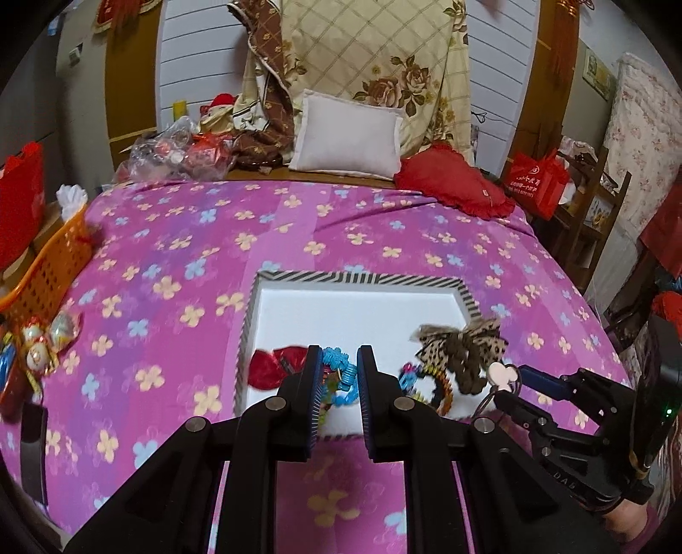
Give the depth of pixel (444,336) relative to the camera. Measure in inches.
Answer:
13.3
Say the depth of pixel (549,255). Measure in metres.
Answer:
0.628
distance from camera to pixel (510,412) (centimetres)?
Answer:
15.5
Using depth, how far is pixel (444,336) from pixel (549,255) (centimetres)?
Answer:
60.7
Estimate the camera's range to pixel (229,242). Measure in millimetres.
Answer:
446
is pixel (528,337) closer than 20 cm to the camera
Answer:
No
